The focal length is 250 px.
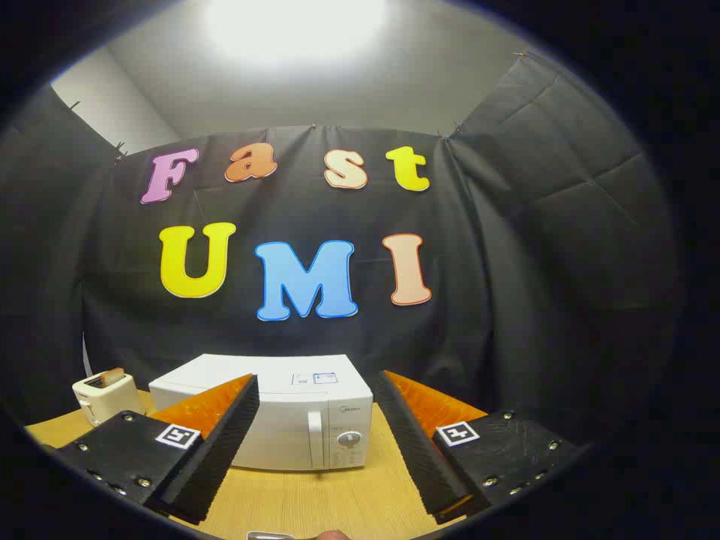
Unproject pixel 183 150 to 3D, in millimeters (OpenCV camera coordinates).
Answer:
(-816, -695, 823)

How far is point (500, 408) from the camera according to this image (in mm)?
599

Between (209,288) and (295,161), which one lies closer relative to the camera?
(209,288)

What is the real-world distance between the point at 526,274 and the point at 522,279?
2.5 centimetres

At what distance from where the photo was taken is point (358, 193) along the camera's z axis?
36.24 inches

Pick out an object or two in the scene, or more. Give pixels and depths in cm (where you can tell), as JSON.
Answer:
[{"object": "worktop", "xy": [313, 502]}, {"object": "shut microwave", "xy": [283, 428], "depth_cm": 29.2}]

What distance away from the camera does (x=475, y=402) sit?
69.5 centimetres

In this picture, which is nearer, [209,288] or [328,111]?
[209,288]

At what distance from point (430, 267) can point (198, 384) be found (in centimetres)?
83.1

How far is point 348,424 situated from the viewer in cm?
31.6

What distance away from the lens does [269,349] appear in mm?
737

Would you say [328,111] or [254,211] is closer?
[254,211]

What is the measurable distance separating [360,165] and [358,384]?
92.9cm

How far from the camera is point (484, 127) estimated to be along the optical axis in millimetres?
838

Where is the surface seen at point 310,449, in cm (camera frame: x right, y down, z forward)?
(-6.6, 34.1, 29.5)

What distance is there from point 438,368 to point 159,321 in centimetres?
103.8

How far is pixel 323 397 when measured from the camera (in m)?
0.317

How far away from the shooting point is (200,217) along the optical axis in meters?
0.784
